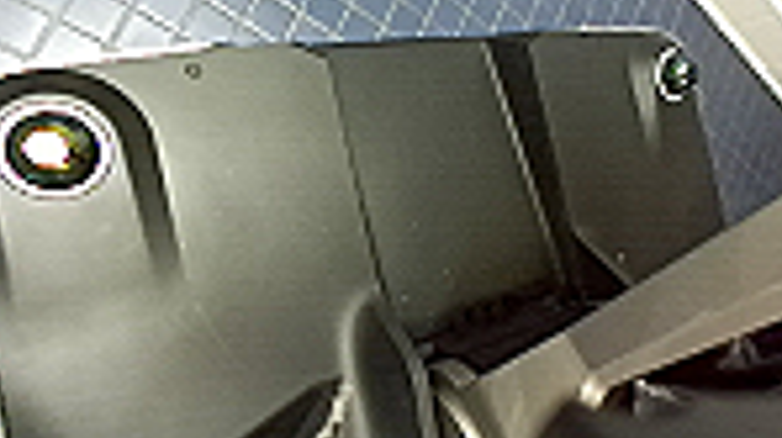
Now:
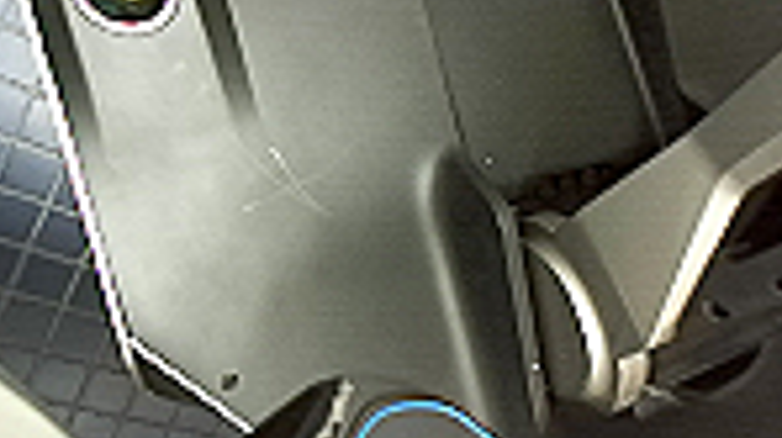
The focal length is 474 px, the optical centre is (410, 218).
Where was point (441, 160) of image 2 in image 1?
[361, 309]
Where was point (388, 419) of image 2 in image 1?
out of view
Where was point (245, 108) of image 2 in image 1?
[171, 265]
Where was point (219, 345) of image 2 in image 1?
out of view
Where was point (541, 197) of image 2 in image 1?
[455, 330]
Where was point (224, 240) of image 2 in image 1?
[138, 401]
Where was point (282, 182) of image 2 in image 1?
[203, 336]
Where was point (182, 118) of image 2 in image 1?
[102, 278]
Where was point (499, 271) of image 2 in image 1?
[412, 421]
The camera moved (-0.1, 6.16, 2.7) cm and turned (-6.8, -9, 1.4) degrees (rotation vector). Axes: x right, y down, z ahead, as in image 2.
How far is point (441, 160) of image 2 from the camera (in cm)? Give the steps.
Match in image 1: (361, 309)
Lens distortion: small
Corrected for the turn = (361, 309) rotated by (6.8, 9, -1.4) degrees = (437, 252)
Shift in y = 252 − 160 = 92 px
Pixels from centre = 252 − 218 = 34 px
Depth = (focal length × move down − pixels from centre × move ahead) ÷ shift = (474 × 6.16 − 34 × 2.7) ÷ 92 = (2919.84 − 91.8) ÷ 92 = 2828.04 ÷ 92 = 30.7 cm
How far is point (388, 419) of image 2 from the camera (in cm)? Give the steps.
Match in image 1: out of view, so can't triangulate
Depth by eye ≈ 30.1 cm
